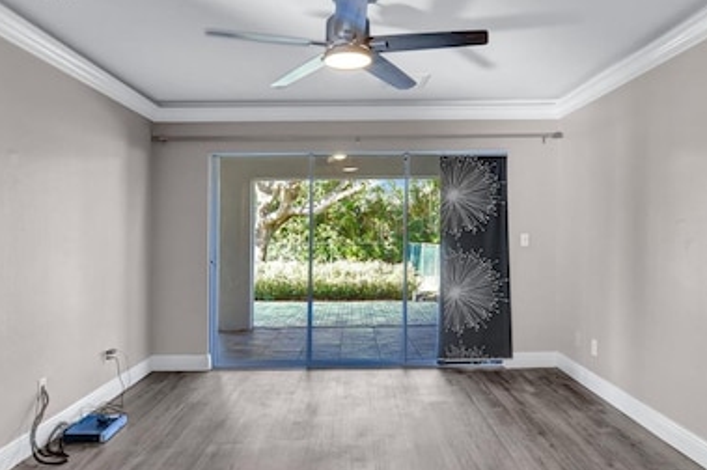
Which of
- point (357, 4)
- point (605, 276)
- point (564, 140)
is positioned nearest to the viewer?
point (357, 4)

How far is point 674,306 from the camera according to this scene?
3.34m

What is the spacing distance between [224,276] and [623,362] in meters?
4.34

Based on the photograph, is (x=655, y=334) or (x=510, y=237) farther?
(x=510, y=237)

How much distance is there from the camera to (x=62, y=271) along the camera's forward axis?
366 centimetres

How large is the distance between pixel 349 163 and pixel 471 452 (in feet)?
10.5

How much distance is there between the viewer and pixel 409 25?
127 inches

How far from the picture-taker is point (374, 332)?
641 centimetres

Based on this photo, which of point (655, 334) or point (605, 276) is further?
point (605, 276)

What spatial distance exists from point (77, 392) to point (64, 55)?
2.28 metres

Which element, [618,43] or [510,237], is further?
[510,237]

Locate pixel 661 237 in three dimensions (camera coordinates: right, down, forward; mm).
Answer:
(1984, 19, 3489)

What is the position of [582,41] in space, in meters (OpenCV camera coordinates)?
(1.48, -1.24, 3.50)

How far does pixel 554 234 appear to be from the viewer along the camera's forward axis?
518cm

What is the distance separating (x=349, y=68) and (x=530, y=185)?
9.69 ft

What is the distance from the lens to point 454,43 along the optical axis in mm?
2654

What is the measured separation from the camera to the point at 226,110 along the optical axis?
5.14m

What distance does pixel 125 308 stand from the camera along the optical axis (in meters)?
4.67

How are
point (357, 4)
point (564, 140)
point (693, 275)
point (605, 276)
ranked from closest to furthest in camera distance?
point (357, 4), point (693, 275), point (605, 276), point (564, 140)

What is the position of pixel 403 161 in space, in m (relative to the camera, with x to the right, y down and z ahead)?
(0.50, -0.72, 5.38)

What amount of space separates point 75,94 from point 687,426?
4.47 m

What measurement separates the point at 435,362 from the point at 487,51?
9.69ft

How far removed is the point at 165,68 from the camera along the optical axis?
405 cm
